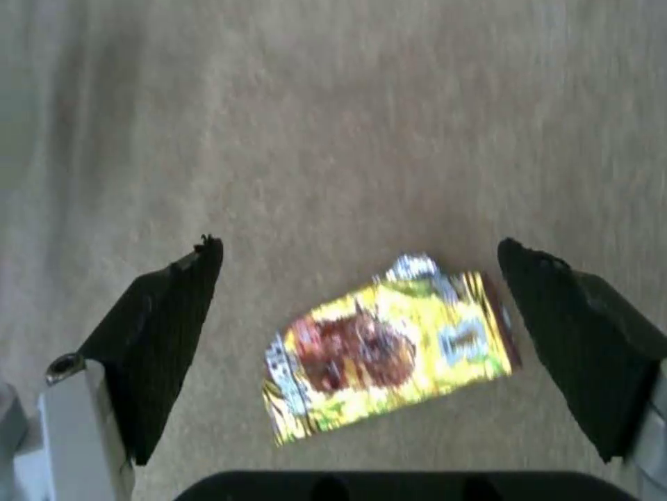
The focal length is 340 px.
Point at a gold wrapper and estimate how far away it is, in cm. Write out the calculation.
Pixel: (394, 345)
Edges: (263, 384), (499, 310)
Apparent size = √((499 − 263)² + (384 − 310)²) = 247 px
Actual size ≈ 18.9 cm
Distance = focal length × actual size ÷ apparent size = 340 × 18.9 ÷ 247 = 26.0 cm
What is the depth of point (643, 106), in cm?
20.5
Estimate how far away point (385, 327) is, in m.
0.258
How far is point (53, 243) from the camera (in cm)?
48.1
